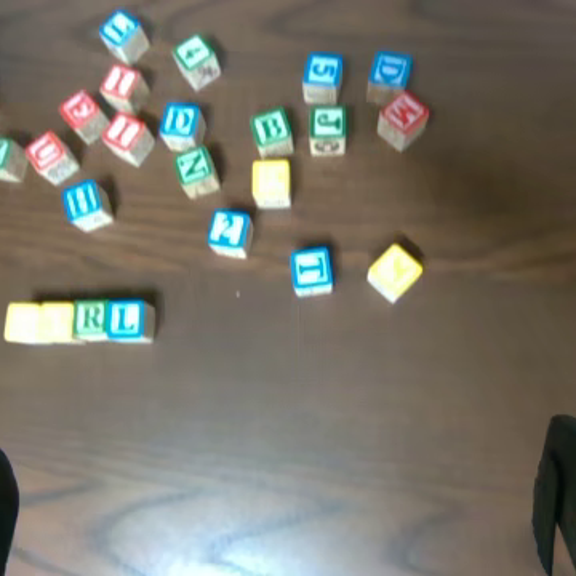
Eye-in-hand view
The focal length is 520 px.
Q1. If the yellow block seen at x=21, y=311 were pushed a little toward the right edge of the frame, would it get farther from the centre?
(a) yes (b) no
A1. (b) no

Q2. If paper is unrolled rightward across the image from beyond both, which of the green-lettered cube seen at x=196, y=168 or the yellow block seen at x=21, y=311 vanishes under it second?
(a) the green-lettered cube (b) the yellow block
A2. (a) the green-lettered cube

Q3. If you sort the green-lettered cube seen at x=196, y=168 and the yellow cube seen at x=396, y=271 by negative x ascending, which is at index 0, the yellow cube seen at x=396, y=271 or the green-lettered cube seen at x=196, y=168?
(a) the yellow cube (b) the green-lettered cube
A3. (a) the yellow cube

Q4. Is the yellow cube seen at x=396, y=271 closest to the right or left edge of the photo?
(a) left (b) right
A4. (b) right

